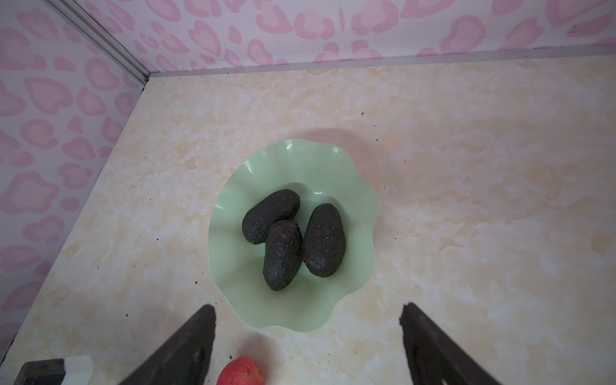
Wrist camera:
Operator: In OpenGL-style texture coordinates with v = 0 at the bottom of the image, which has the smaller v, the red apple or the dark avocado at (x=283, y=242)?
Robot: the red apple
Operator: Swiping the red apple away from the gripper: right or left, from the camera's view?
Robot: left
